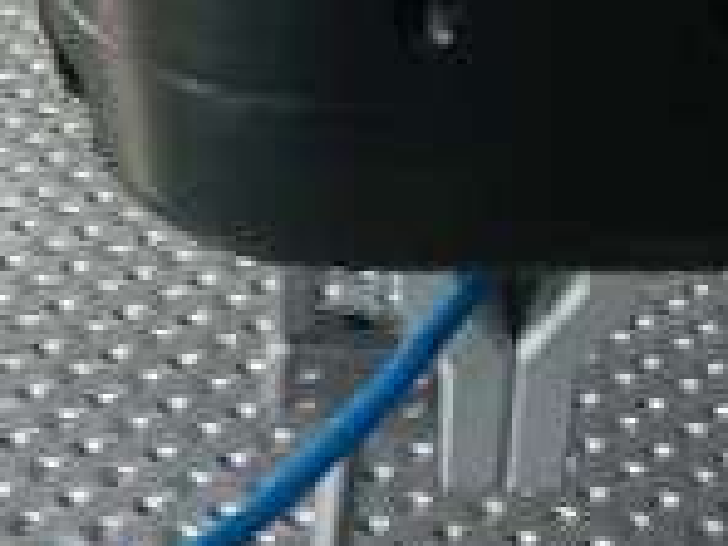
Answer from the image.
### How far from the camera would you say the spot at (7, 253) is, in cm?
47.5 centimeters

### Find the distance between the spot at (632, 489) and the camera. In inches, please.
16.1 inches

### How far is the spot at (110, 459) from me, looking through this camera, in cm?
40.2 centimeters

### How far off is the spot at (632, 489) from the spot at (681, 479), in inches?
0.7 inches

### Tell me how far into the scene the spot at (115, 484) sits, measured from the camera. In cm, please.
40.2 centimeters

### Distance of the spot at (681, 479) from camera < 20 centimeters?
no

